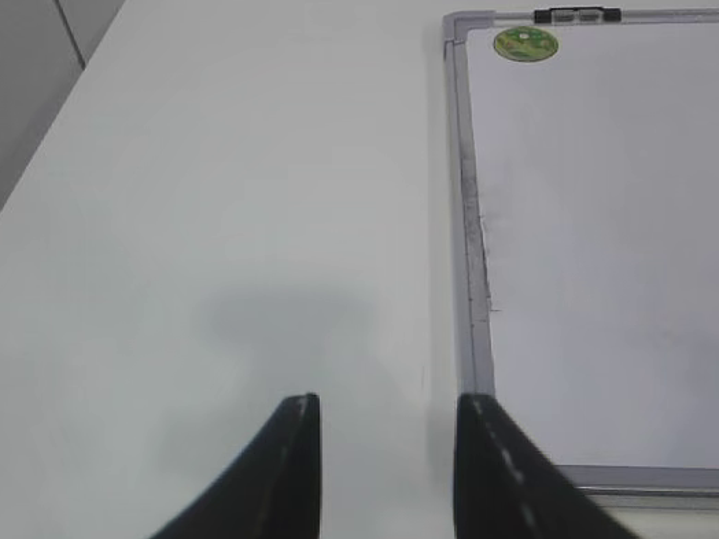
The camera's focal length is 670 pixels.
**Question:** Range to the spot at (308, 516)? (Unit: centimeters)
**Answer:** Somewhere near 10 centimeters.

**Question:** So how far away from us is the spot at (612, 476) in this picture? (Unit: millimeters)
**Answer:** Somewhere near 336 millimeters.

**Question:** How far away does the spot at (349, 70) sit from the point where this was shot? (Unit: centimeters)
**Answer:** Somewhere near 59 centimeters.

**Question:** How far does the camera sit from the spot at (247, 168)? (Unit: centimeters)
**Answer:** I'd estimate 51 centimeters.

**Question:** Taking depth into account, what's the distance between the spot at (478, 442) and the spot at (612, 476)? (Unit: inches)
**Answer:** Roughly 11 inches.

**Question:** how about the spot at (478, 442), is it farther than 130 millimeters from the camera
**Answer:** no

